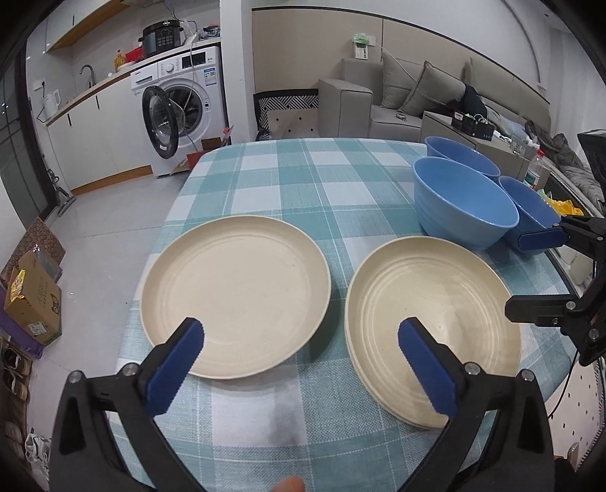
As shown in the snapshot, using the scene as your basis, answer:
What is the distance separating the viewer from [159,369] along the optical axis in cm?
6.3

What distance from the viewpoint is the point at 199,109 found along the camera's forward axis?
1.13 metres

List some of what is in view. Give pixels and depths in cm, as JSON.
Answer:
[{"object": "worktop", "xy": [303, 178], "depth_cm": 40.3}]

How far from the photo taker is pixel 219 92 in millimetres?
1082

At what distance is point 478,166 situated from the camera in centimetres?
36.3

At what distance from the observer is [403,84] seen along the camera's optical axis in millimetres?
1239

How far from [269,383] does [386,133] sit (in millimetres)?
1341

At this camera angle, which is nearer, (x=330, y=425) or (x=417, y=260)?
(x=330, y=425)

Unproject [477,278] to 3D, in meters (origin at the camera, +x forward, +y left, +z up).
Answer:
(0.212, -0.204, -0.031)

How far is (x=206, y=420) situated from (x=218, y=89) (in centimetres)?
148.7

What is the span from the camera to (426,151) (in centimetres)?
54.4

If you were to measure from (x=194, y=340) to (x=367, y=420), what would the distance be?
0.482 ft

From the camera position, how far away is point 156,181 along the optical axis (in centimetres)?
138.2

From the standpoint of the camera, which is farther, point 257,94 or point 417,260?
point 257,94

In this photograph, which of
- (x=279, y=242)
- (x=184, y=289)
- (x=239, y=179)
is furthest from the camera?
(x=239, y=179)

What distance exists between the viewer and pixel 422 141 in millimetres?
967

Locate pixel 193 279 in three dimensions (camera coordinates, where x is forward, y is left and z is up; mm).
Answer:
(239, 121, -31)

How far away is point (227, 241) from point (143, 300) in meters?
0.12
